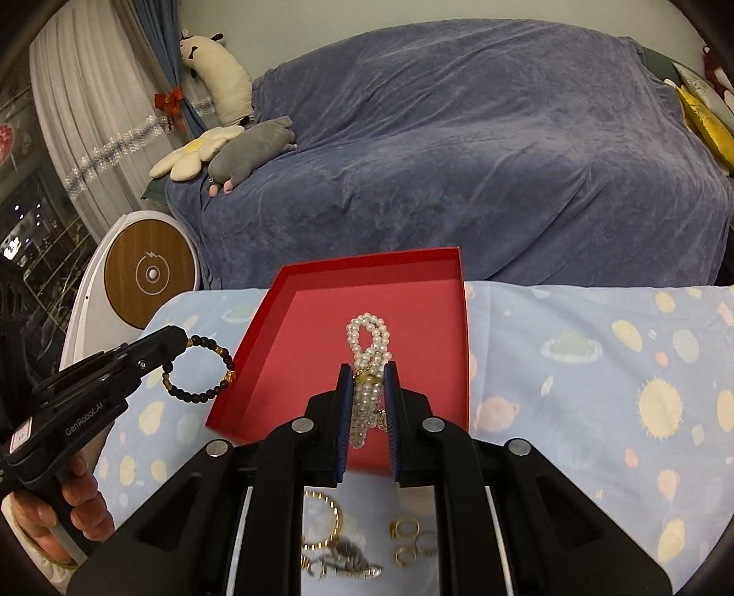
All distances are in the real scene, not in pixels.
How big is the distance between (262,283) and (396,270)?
2.842ft

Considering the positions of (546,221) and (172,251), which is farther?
(172,251)

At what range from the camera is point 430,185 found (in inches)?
26.69

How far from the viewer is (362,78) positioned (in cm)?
92.7

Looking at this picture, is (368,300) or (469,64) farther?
(469,64)

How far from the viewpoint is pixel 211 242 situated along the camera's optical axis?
104.8 cm

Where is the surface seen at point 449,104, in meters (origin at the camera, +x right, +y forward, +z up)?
(0.296, 0.811, 0.696)

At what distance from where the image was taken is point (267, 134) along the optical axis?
3.320 feet

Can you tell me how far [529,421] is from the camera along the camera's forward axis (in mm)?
197

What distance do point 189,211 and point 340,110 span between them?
0.782 metres

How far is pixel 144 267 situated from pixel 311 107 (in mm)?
1036

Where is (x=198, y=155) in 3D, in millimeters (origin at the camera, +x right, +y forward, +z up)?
(-752, 980, 635)

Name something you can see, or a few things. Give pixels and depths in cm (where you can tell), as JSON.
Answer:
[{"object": "white pearl bracelet", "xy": [369, 339]}, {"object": "red box", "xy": [321, 321], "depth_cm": 35.6}, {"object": "planet-print blue cloth", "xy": [597, 367], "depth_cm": 20.1}]

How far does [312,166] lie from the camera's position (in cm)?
85.1

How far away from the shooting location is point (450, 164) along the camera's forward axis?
64.4 centimetres

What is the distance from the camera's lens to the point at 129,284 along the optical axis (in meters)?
0.788

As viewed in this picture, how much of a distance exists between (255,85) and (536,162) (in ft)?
4.924

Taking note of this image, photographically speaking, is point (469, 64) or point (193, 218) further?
point (193, 218)
